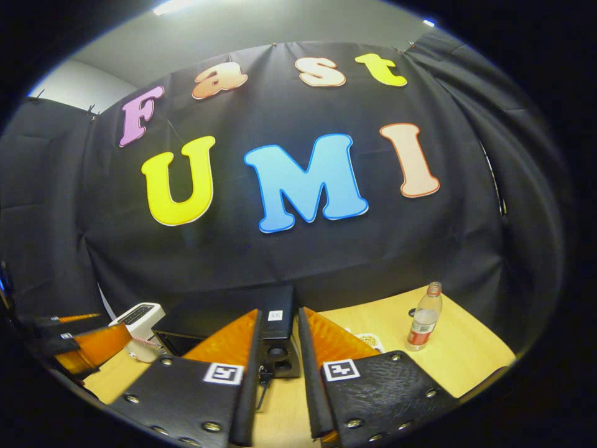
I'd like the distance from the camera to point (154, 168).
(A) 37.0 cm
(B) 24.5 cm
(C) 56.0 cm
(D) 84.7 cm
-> (C)
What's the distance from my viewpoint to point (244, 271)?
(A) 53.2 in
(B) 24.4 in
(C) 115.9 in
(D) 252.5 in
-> (B)
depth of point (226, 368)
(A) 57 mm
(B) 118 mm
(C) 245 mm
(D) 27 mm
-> (A)
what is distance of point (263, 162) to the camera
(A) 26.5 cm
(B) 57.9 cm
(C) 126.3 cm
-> (B)
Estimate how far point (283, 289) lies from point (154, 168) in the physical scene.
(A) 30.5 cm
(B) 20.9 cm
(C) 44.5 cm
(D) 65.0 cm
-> (D)
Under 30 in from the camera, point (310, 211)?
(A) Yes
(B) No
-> (A)
